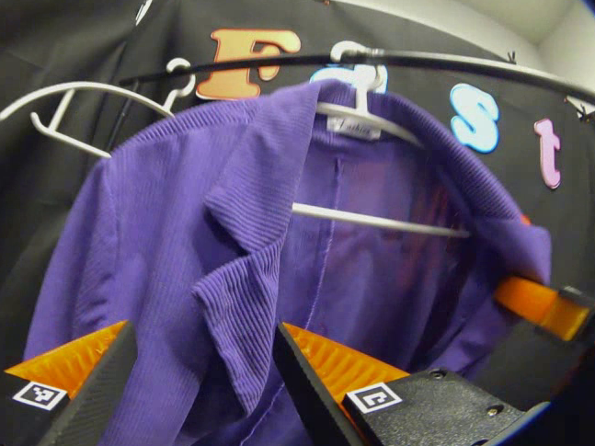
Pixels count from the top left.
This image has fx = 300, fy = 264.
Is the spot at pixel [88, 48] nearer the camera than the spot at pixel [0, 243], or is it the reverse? the spot at pixel [0, 243]
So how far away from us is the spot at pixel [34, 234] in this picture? 54 cm
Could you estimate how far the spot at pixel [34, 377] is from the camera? 6 cm
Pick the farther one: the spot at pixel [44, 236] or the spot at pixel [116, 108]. the spot at pixel [116, 108]
